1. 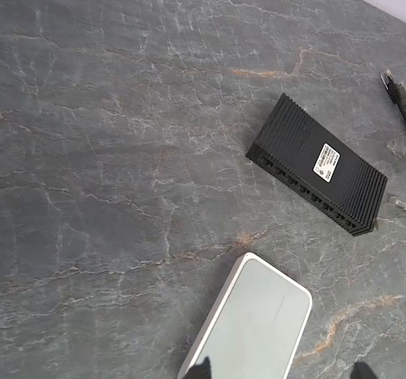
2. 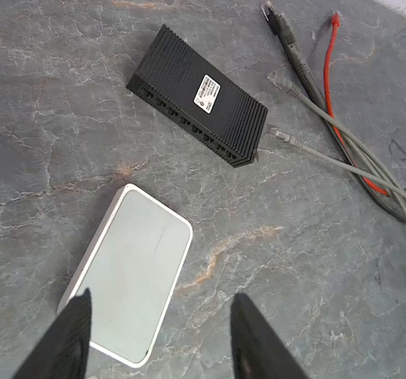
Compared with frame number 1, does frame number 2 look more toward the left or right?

Right.

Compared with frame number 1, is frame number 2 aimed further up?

No.

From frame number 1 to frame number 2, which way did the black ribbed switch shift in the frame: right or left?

Left.

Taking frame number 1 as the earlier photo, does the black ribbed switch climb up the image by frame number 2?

Yes.

